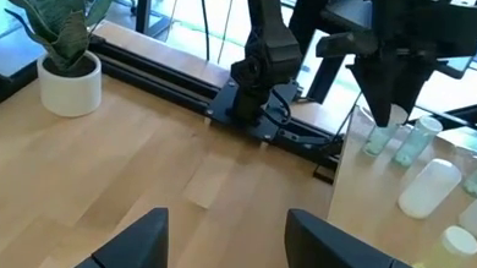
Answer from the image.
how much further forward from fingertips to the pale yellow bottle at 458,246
Approx. 18.0 centimetres
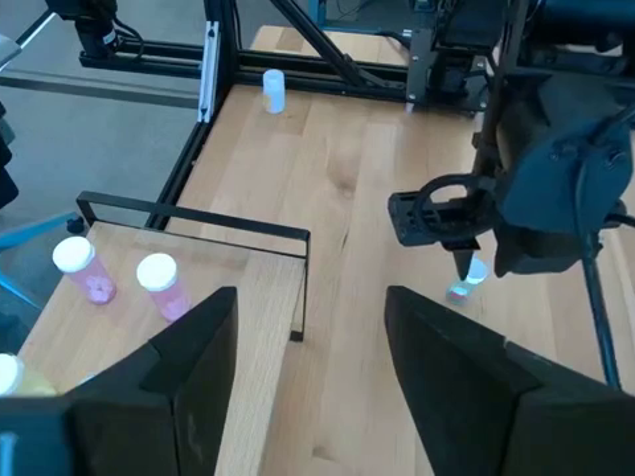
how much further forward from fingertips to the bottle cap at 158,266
Approx. 16.8 centimetres
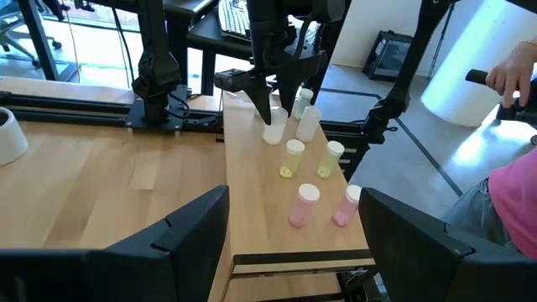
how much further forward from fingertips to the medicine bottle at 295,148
Approx. 27.2 centimetres
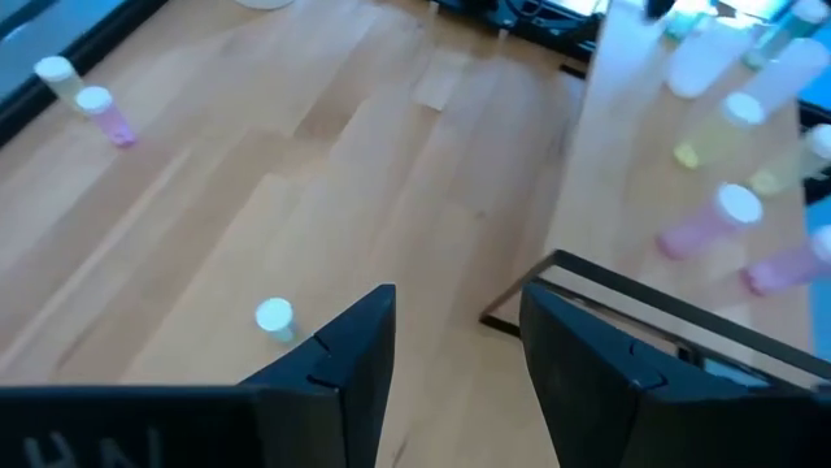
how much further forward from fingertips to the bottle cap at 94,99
Approx. 31.2 centimetres
